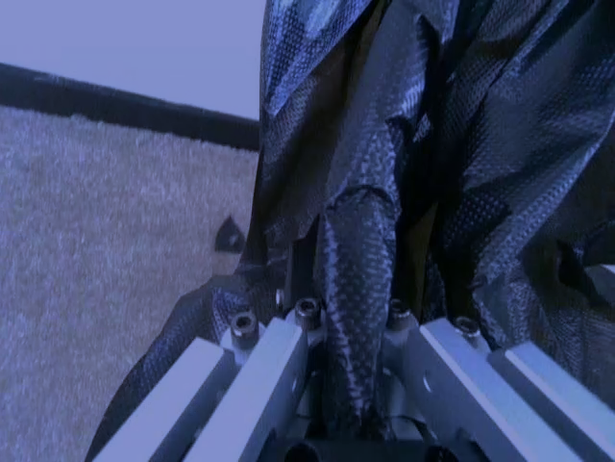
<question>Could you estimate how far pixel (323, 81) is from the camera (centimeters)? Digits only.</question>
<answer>12</answer>
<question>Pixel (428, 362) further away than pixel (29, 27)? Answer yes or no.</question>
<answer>no</answer>
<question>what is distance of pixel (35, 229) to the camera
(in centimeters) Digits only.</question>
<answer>37</answer>
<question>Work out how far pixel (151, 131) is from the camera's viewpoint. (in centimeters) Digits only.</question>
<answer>48</answer>
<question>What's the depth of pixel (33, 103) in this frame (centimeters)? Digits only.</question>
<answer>41</answer>
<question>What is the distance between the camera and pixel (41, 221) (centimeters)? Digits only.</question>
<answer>38</answer>
